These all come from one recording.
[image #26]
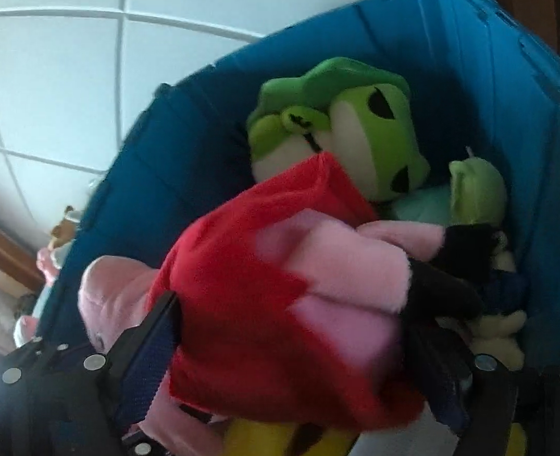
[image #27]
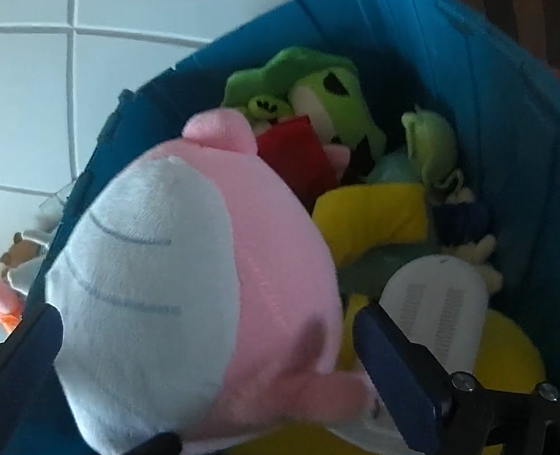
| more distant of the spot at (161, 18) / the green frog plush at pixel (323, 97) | spot at (161, 18) |
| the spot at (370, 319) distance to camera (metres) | 0.109 |
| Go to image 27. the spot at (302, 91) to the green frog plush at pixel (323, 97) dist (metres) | 0.028 |
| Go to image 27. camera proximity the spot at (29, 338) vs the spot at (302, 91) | spot at (29, 338) |
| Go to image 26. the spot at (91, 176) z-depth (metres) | 0.739 |
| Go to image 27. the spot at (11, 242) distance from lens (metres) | 0.821 |
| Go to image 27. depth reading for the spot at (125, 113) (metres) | 0.415 |
